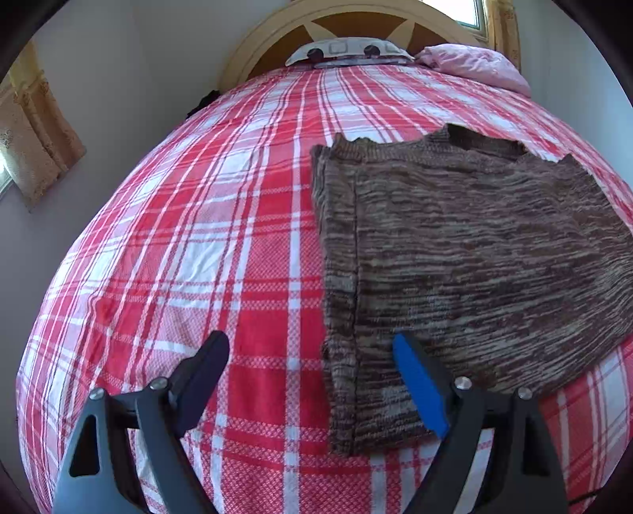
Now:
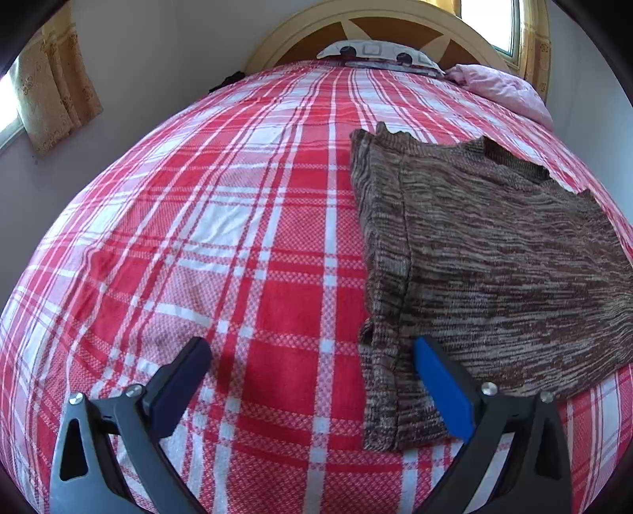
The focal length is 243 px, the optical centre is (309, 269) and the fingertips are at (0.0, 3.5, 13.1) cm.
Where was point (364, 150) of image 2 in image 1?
[321, 167]
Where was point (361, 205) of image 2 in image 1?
[320, 225]
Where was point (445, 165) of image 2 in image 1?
[405, 166]
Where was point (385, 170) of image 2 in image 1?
[339, 185]
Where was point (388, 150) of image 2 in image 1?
[345, 162]
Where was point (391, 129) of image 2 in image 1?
[351, 136]
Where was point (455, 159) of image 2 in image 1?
[417, 155]
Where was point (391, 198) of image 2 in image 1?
[344, 215]
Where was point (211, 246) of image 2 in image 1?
[194, 284]
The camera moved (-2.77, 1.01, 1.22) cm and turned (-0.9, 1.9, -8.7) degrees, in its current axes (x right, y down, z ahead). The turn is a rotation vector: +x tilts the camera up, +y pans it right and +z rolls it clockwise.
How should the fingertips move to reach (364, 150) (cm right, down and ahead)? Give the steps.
Match in image 1: (321, 167)
Lens distortion: too large to triangulate
Depth by eye ≈ 17.9 cm
Right of the camera ≈ 4.5 cm
Down from the camera ≈ -9.8 cm
Offset = (right, down, depth) - fingertips = (4.5, -9.8, 17.9) - (0.0, 3.5, 13.1) = (4.5, -13.3, 4.8) cm
Between the fingers? no
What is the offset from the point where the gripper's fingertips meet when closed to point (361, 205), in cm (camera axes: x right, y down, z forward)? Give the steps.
Match in image 1: (320, 225)
Lens distortion: small
Without the rotation = (320, 225) rotated by (0.9, -1.9, 8.7) degrees = (319, 223)
Disparity in x = 319 - 361 = -42 px
Pixels from centre = 319 - 309 = 10 px
Depth = (focal length · move right - pixels from centre · move ahead) / disparity = (243 · (-2.77) - 10 · 1.22) / (-42) = (-673.11 - 12.2) / (-42) = -685.31 / (-42) = 16.3 cm
Right of the camera ≈ 3.7 cm
Down from the camera ≈ -4.5 cm
Offset = (right, down, depth) - fingertips = (3.7, -4.5, 16.3) - (0.0, 3.5, 13.1) = (3.7, -8.0, 3.2) cm
Between the fingers? no
